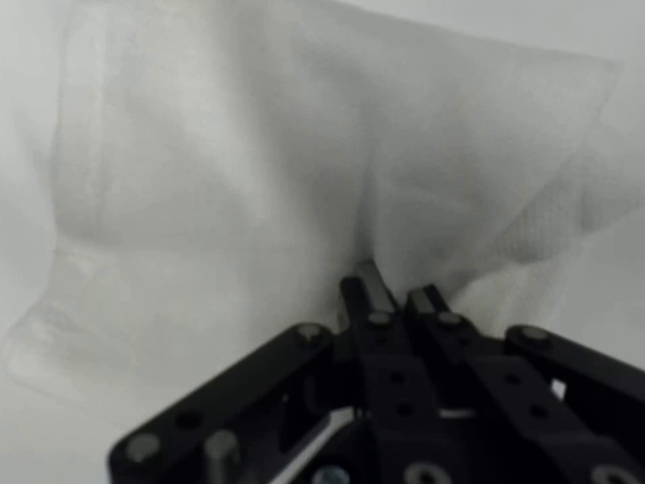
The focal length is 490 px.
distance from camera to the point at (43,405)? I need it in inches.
Approximately 8.8 in.
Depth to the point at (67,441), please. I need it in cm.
Approximately 22.9 cm.
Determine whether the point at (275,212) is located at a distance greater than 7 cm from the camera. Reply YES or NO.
YES
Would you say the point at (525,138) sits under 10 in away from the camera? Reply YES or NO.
YES
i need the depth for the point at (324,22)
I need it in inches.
The camera is 5.8 in from the point at (324,22).
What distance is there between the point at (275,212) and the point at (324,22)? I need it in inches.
Approximately 2.4 in.
